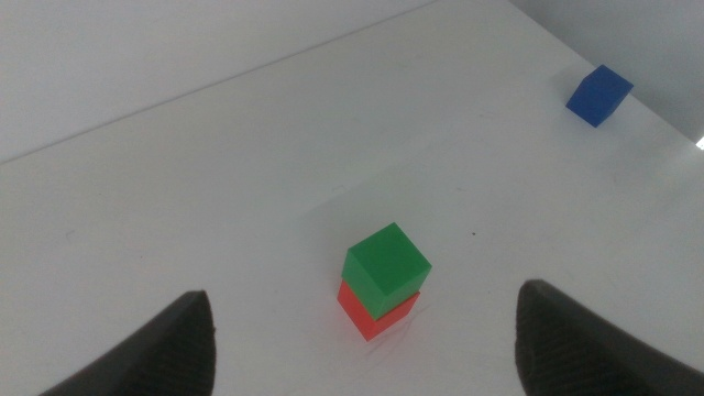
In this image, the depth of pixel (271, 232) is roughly 555 millimetres.
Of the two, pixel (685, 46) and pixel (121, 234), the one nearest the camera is pixel (121, 234).
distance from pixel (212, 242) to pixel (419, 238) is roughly 229 millimetres
